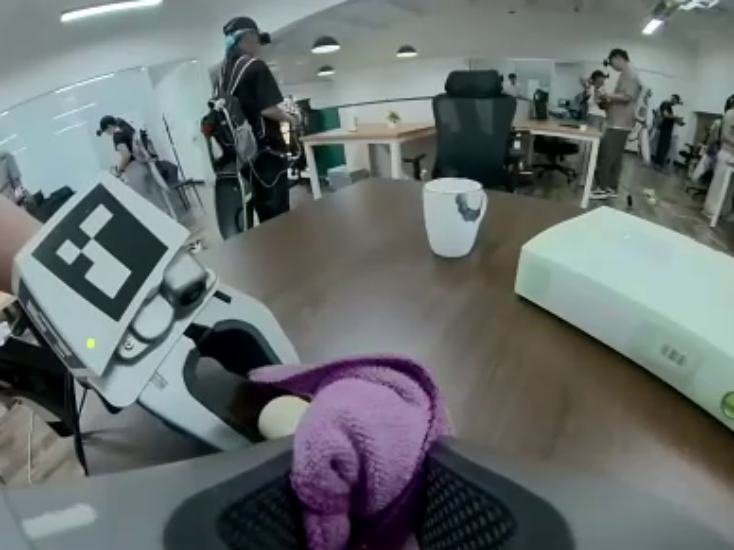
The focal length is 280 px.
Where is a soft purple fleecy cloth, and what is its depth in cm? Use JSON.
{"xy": [367, 428], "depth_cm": 8.1}
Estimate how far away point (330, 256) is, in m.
0.432
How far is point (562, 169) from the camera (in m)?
3.210
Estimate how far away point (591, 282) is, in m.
0.217
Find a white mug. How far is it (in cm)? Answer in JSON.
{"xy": [456, 203], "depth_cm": 33.1}
